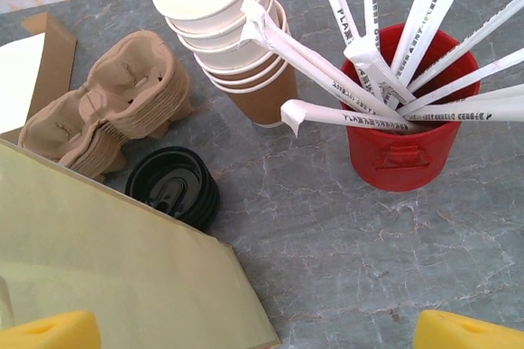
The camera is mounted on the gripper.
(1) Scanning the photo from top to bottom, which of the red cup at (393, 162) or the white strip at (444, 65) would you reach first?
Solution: the white strip
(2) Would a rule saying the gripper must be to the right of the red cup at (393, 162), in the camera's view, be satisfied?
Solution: no
